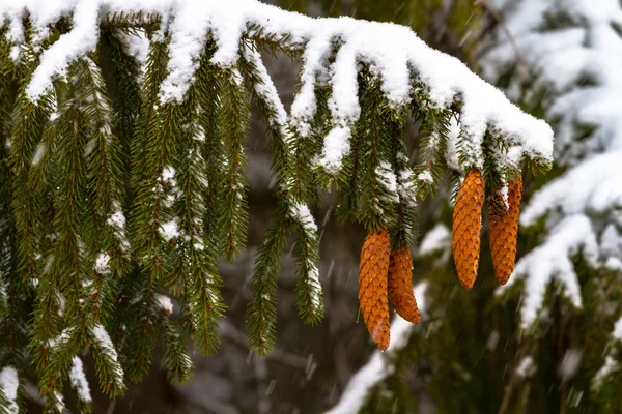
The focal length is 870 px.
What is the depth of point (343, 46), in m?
0.921
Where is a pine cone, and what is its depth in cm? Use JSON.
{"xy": [375, 286], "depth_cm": 86.3}
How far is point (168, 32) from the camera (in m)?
0.950
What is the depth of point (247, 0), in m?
0.978
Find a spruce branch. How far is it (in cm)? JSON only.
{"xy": [233, 164], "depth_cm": 95.6}
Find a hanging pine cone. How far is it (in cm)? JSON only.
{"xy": [468, 227], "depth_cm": 84.4}
